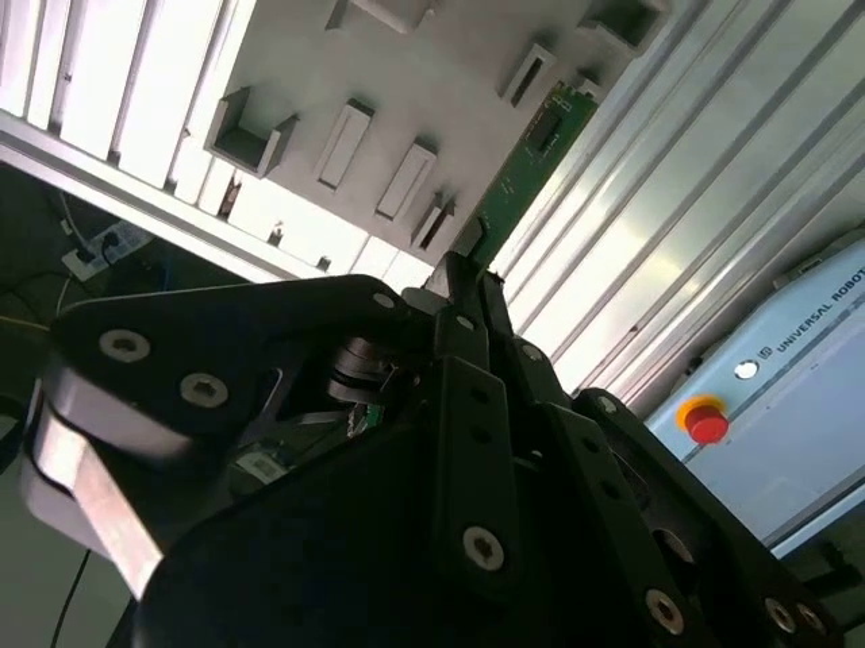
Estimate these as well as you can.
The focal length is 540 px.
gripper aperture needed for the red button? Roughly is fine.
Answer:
It's about 3 centimetres across.
